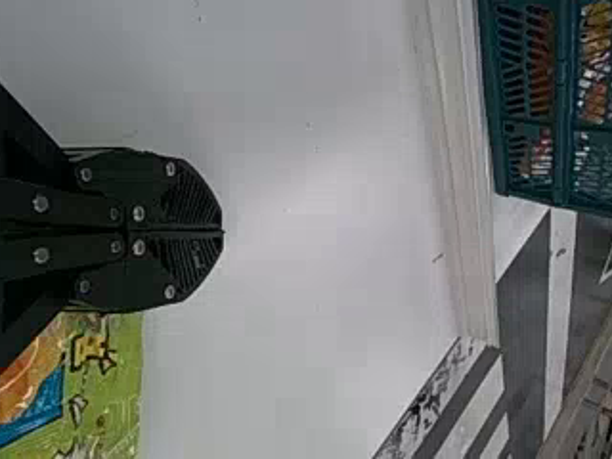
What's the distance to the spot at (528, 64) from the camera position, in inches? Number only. 12.6
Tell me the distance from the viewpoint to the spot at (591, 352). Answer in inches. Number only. 223.3
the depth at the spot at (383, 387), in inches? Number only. 15.3
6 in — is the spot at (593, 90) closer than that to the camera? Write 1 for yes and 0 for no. 0
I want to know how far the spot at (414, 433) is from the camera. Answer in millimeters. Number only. 2291
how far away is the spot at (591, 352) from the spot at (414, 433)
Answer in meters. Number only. 4.981
